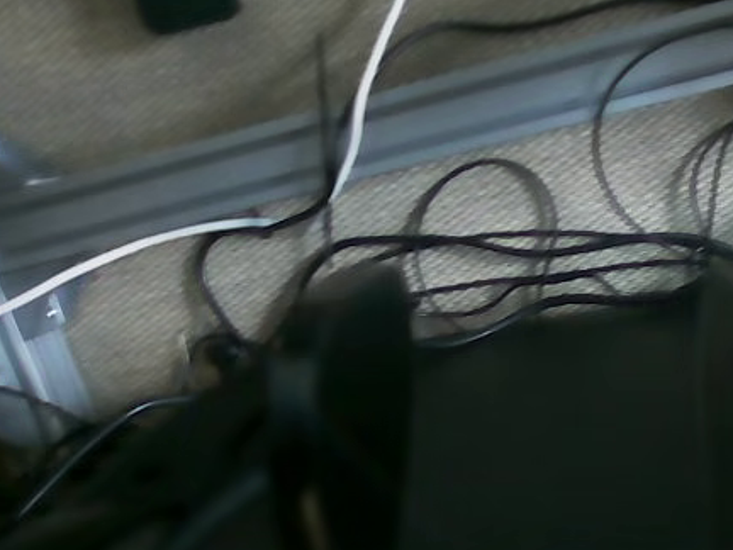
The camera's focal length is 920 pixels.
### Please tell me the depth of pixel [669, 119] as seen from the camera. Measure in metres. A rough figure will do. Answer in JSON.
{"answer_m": 0.75}

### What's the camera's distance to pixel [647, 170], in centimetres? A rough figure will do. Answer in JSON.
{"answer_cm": 76}

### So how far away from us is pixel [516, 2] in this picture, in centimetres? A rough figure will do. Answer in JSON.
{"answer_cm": 77}

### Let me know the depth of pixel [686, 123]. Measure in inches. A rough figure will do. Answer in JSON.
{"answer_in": 29}

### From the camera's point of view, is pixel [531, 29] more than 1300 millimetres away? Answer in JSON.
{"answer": false}

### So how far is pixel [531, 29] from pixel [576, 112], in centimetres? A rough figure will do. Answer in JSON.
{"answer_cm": 8}

